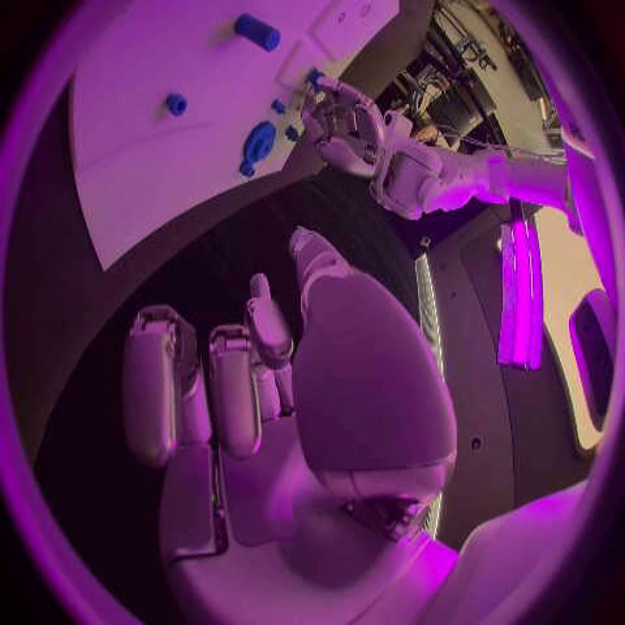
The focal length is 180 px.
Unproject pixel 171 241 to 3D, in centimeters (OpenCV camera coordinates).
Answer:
(-21.5, -8.9, 21.8)

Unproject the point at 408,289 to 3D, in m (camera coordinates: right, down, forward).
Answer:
(1.221, -0.219, 1.912)

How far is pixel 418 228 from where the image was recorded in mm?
2247

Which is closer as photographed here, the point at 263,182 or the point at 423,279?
the point at 263,182

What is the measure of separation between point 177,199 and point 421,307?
2.422 metres

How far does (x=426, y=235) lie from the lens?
2.262 meters

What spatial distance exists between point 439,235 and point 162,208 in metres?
3.214

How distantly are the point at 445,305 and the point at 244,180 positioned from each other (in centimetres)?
225.9

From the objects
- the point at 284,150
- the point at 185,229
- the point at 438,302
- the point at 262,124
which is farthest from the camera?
the point at 438,302

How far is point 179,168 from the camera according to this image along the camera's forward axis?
135mm

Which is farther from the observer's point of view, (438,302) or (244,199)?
(438,302)

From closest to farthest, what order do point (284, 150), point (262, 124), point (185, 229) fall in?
point (262, 124), point (185, 229), point (284, 150)

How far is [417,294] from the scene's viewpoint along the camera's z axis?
210.7 cm

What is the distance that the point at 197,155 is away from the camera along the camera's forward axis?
14.5 centimetres

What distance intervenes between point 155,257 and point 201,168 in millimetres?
129

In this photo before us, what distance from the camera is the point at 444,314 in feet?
5.416

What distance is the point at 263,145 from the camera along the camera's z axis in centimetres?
21.3

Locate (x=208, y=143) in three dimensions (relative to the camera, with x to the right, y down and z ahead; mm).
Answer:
(-113, -155, 147)

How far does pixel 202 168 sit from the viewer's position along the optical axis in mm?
168

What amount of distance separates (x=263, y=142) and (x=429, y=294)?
2.413 m

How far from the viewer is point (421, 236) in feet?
7.480

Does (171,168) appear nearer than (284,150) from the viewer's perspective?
Yes

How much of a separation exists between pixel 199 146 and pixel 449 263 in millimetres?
2807
